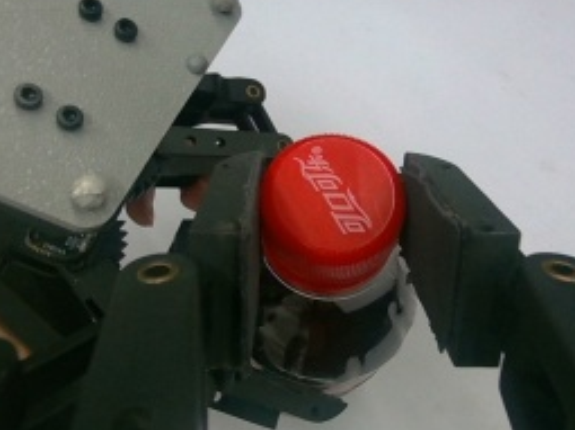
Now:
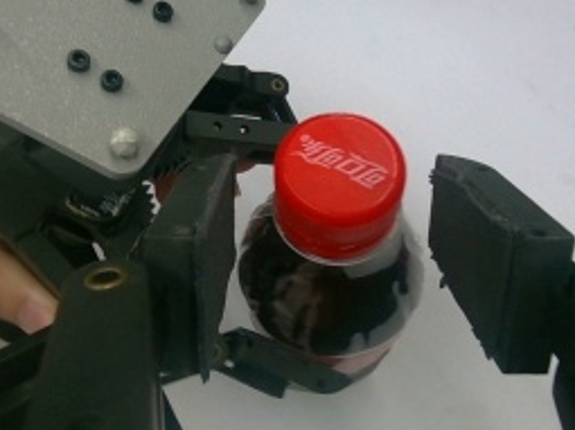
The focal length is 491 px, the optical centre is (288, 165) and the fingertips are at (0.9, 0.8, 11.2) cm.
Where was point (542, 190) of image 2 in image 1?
[519, 177]
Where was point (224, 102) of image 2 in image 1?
[195, 112]
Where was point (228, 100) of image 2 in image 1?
[200, 110]
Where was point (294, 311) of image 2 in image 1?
[286, 340]
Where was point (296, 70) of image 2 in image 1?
[265, 67]
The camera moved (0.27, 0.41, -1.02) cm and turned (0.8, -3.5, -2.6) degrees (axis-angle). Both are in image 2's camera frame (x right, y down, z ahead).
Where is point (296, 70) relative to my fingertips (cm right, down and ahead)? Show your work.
Match in image 1: (265, 67)
Lens distortion: small
Corrected for the turn = (265, 67) rotated by (-0.8, 3.5, 2.6) degrees = (299, 74)
Disparity in y = 74 - 70 = 4 px, too small to triangulate
Estimated depth ≈ 36.7 cm
Right of the camera = (x - centre x) * depth / focal length = (296 - 288) * 36.7 / 491 = 0.6 cm
Down from the camera = (y - centre y) * depth / focal length = (70 - 165) * 36.7 / 491 = -7.1 cm
From the fingertips = (right, down, depth) - fingertips = (0.6, -7.1, 36.7) - (0.9, 0.8, 11.2) = (-0.3, -7.9, 25.5) cm
Between the fingers? no
